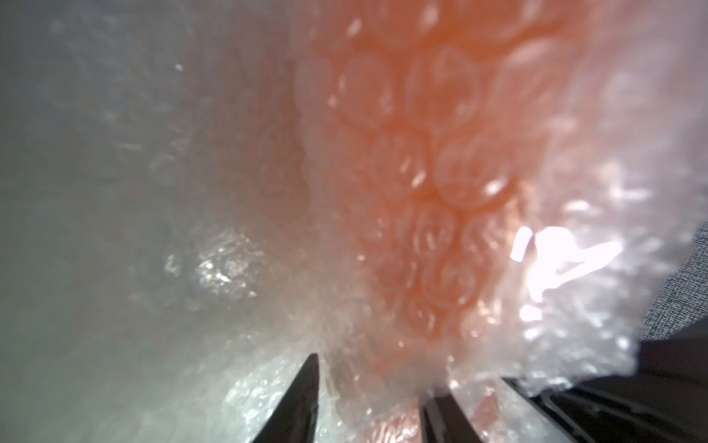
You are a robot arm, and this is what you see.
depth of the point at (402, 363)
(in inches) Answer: Close to 2.6 in.
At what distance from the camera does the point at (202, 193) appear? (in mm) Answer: I'd estimate 84 mm.
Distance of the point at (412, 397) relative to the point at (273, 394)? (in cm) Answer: 9.4 cm
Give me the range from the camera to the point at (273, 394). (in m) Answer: The point at (273, 394) sits about 0.130 m away.
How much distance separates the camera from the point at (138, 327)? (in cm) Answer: Close to 8.5 cm.
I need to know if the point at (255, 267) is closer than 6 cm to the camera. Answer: No
